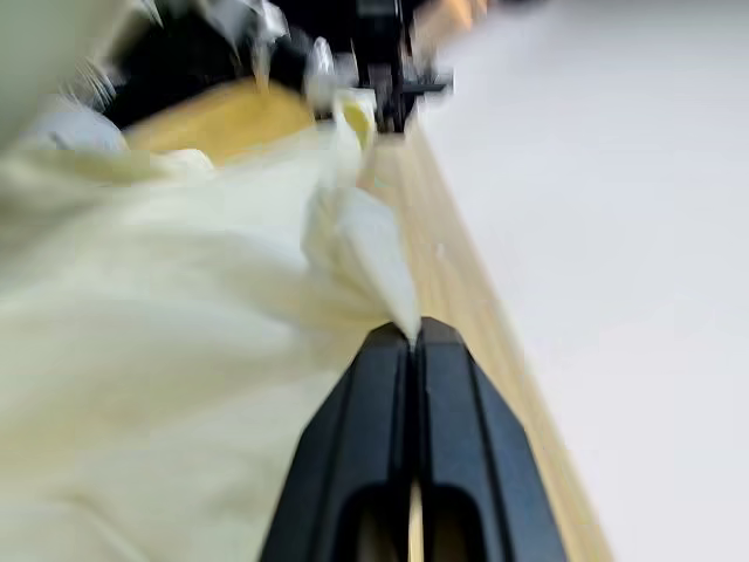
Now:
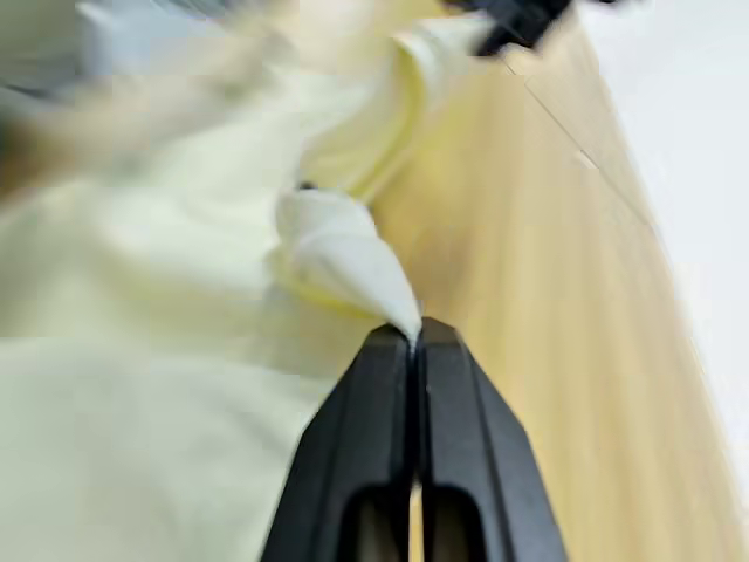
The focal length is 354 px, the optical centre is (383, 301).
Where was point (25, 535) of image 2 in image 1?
out of view
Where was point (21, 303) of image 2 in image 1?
out of view
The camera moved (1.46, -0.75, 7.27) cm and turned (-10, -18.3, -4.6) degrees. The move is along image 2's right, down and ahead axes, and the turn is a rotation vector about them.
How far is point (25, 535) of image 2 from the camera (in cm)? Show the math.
Match in image 1: out of view, so can't triangulate
Depth by eye ≈ 14.0 cm
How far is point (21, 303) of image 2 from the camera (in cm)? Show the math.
Match in image 1: out of view, so can't triangulate
Depth by eye ≈ 17.1 cm
